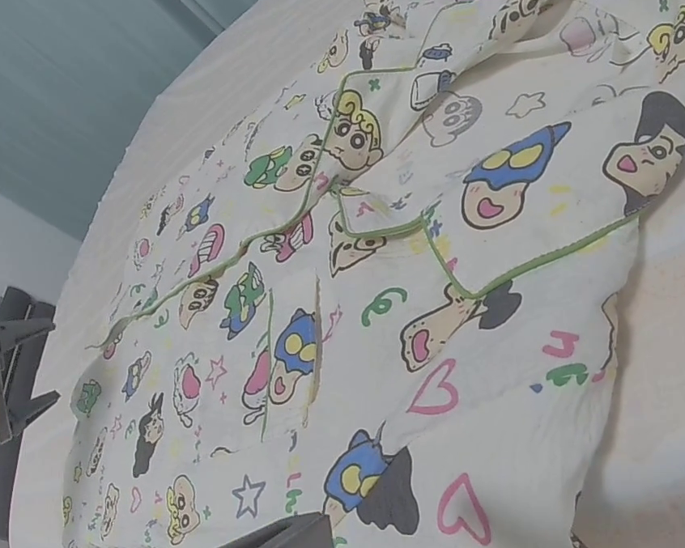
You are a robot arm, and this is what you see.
What is the distance between the spot at 230,232 and the spot at 185,10, measured point to point? I need it in cm. Roughly is fine. Number only.
=> 159
What is the distance between the spot at 464,25 and the spot at 254,1, measured point to point? I need it in cm. Roughly is fine. Number only.
=> 156
What is the distance between the spot at 443,506 and the spot at 667,88, measured point to point? I need it in cm. Roughly is fine. Number only.
=> 18
Could you check which is nearer to the camera, the spot at 667,88 or the spot at 464,25?
=> spot at 667,88
